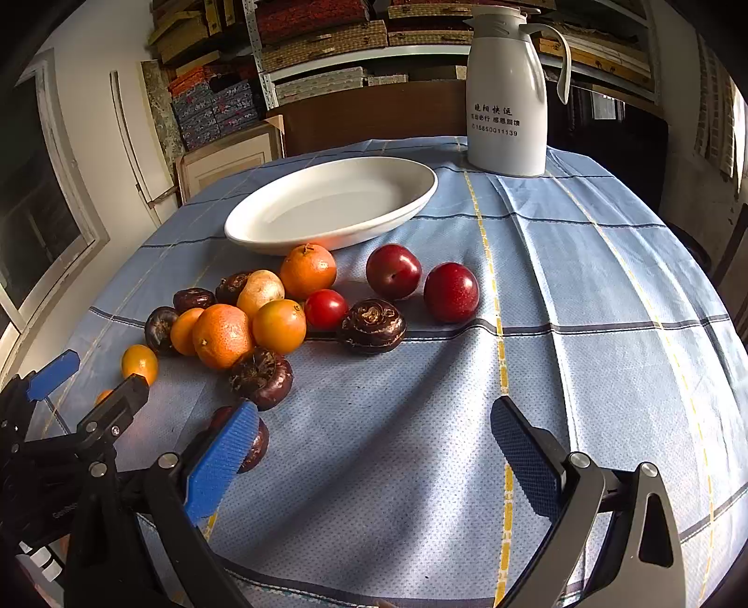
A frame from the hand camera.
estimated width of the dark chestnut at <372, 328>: 3.8 cm
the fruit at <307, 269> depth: 20.9 cm
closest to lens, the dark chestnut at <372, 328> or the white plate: the dark chestnut
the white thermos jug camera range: 30.1 cm
